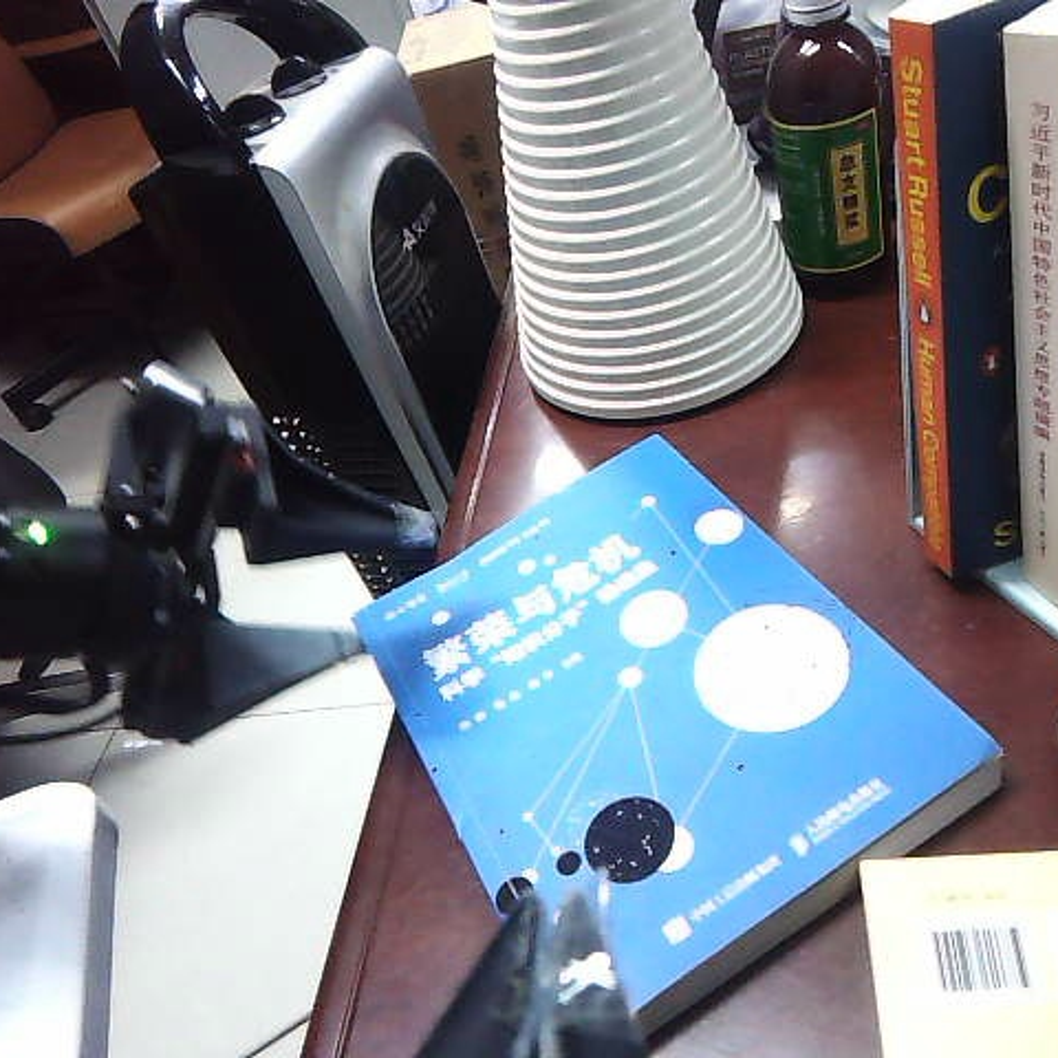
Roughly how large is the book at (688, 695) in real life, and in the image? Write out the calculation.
Actual size ≈ 17.3 cm
Edges: (466, 848), (833, 597)
Size in pixels = √((833 - 466)² + (848 - 597)²) = 445 px
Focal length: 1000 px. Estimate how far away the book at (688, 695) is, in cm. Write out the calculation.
Distance = focal length · actual size / size in pixels = 1000 · 17.3 / 445 = 38.9 cm
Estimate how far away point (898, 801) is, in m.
0.340
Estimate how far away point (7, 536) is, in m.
0.350
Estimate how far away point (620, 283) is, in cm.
49.2
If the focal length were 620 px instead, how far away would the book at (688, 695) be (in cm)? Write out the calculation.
Distance = focal length · actual size / size in pixels = 620 · 17.3 / 445 = 24.1 cm
